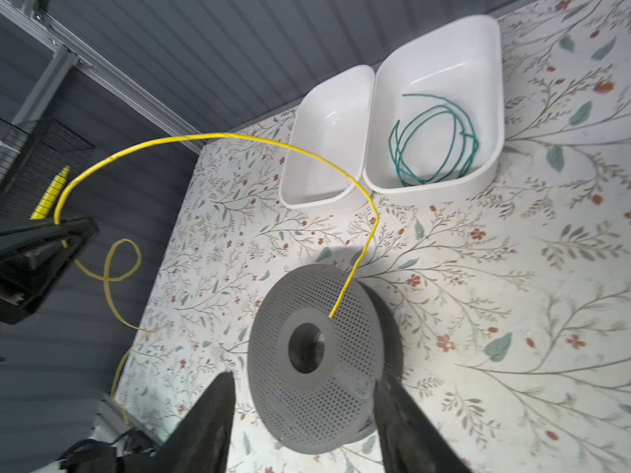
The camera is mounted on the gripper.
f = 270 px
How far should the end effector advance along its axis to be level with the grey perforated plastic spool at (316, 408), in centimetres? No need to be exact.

12 cm

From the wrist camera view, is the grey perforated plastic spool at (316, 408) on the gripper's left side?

no

